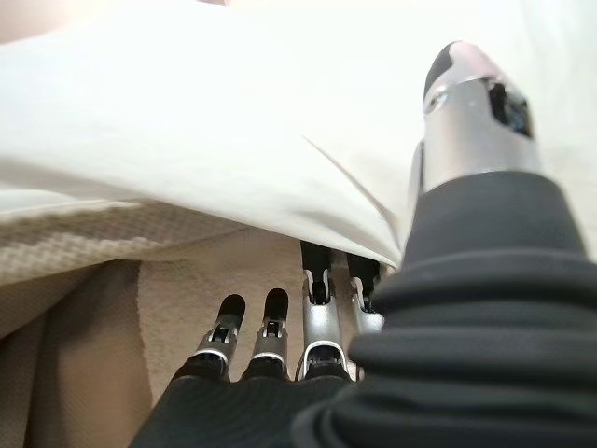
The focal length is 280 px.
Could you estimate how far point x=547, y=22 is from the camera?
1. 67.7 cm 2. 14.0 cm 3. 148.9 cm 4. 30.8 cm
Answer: 2.
